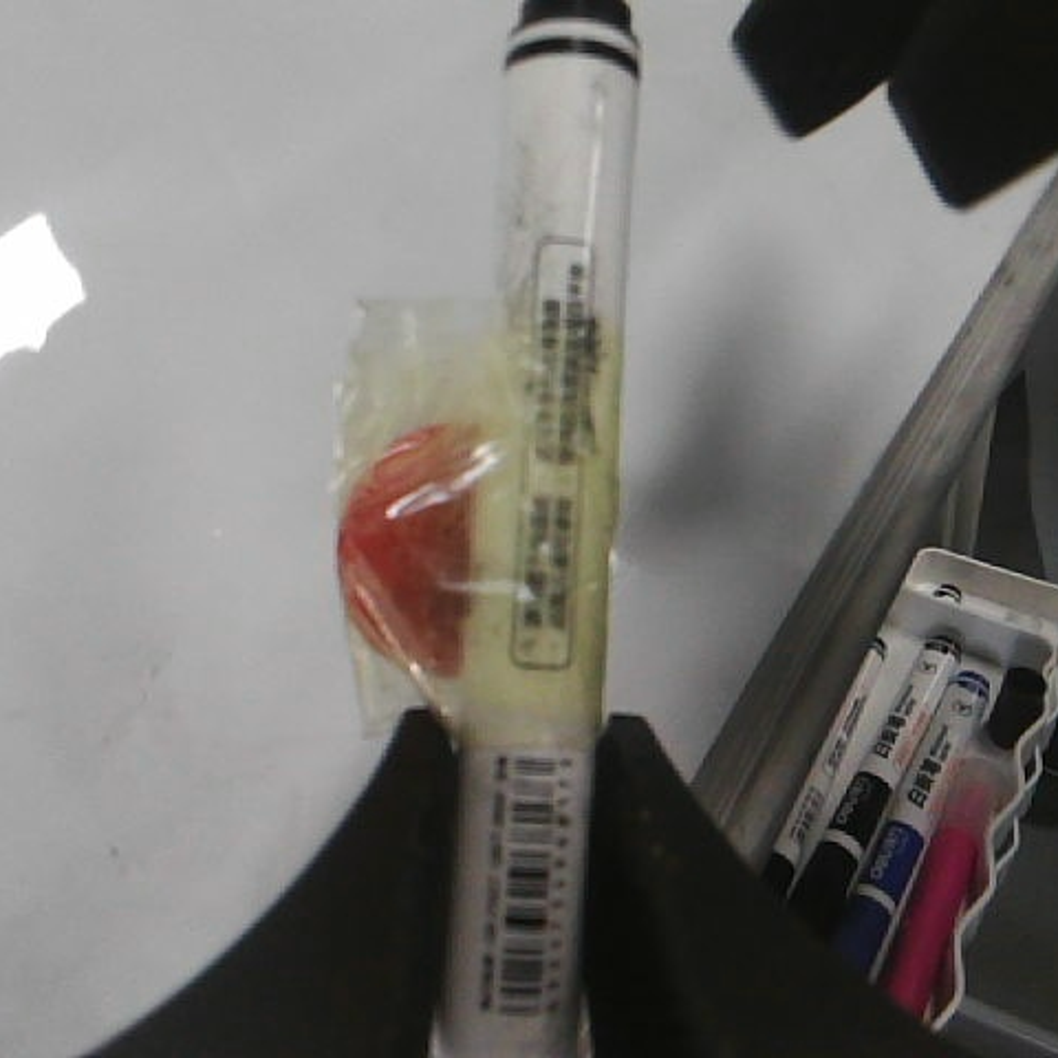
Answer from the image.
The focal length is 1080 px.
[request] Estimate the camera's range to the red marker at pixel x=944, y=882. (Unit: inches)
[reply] About 15.6 inches.
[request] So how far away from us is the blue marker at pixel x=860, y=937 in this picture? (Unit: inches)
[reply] Around 15.2 inches.
